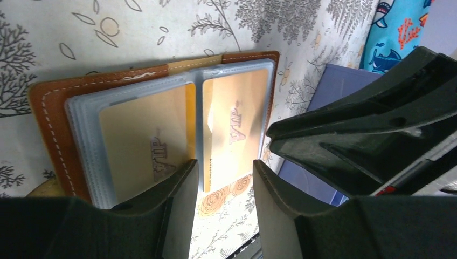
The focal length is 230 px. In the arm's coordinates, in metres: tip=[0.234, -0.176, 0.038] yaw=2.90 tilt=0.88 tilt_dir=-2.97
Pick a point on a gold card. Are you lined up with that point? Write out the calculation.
Gold card: pixel (234, 93)
Where the gripper would land if lowered vertically: (213, 153)
Gap right in the picture: about 0.018 m
Gap up in the picture: about 0.039 m
Picture right, in the arm's axes = (cos(yaw), sin(yaw)) = (cos(2.90), sin(2.90)) = (-0.971, 0.239)
Picture up, in the arm's axes = (-sin(yaw), cos(yaw)) = (-0.239, -0.971)
Move = gap right * picture right + gap up * picture up = 0.018 * (-0.971, 0.239) + 0.039 * (-0.239, -0.971) = (-0.027, -0.034) m
New position = tip + move = (0.234, -0.176) + (-0.027, -0.034) = (0.207, -0.210) m
Distance to move = sqrt((-0.027)^2 + (-0.034)^2) = 0.043 m
Lined up (within 0.02 m)? 0.043 >= 0.02, so no
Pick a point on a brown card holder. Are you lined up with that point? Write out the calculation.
Brown card holder: pixel (49, 94)
Where the gripper would land if lowered vertically: (213, 153)
Gap right in the picture: about -0.071 m
Gap up in the picture: about 0.063 m
Picture right, in the arm's axes = (cos(yaw), sin(yaw)) = (cos(2.90), sin(2.90)) = (-0.971, 0.239)
Picture up, in the arm's axes = (-sin(yaw), cos(yaw)) = (-0.239, -0.971)
Move = gap right * picture right + gap up * picture up = -0.071 * (-0.971, 0.239) + 0.063 * (-0.239, -0.971) = (0.054, -0.078) m
New position = tip + move = (0.234, -0.176) + (0.054, -0.078) = (0.288, -0.254) m
Distance to move = sqrt(0.054^2 + (-0.078)^2) = 0.095 m
Lined up (within 0.02 m)? 0.095 >= 0.02, so no
